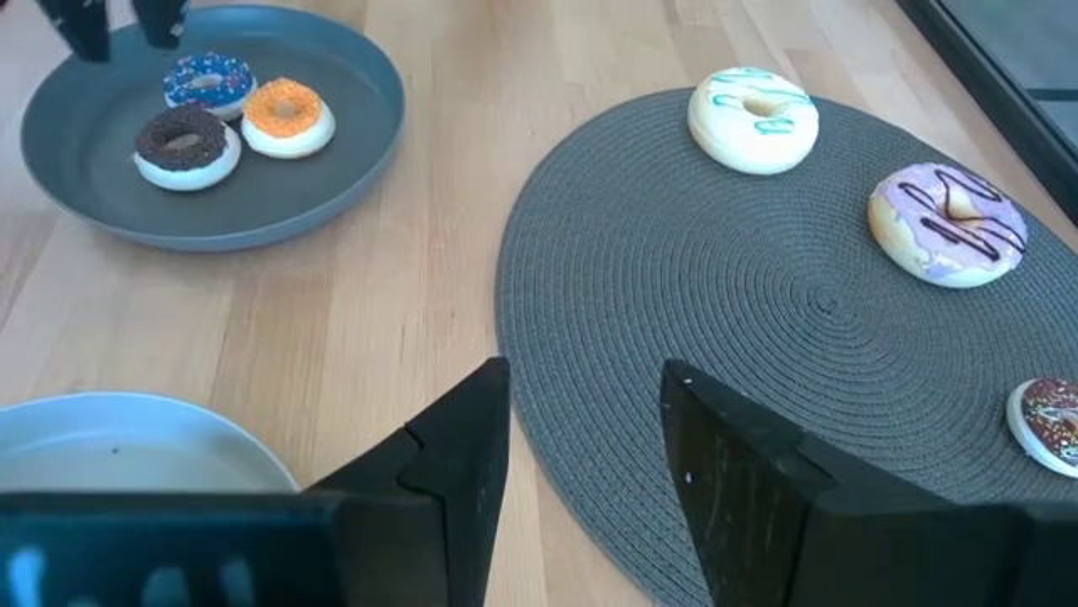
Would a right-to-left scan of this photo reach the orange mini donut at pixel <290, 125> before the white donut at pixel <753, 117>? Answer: No
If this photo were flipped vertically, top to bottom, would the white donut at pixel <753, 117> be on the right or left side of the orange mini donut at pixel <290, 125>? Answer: Right
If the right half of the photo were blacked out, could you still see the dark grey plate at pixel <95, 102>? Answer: Yes
